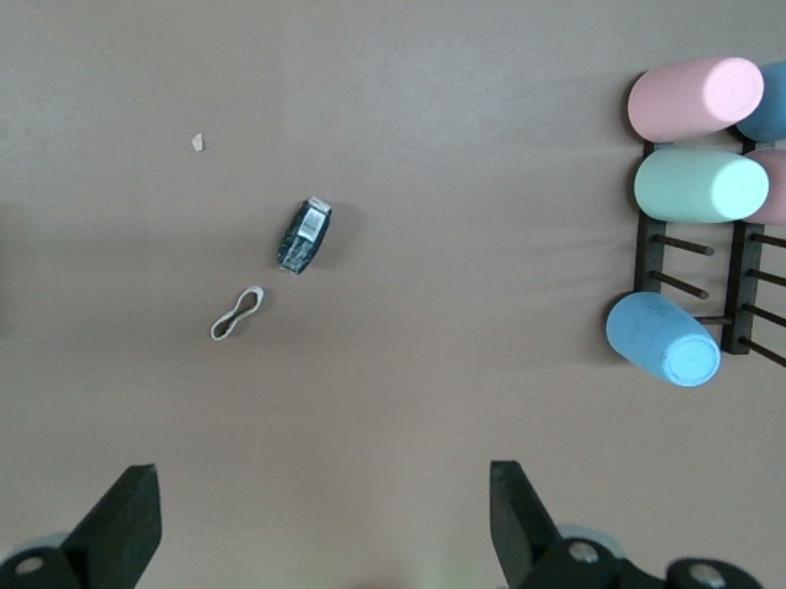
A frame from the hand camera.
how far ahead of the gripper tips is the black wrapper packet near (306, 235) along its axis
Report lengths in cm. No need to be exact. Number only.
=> 40
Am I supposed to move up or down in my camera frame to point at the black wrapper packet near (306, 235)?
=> up
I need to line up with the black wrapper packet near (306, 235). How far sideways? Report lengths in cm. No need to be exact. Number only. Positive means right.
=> -4
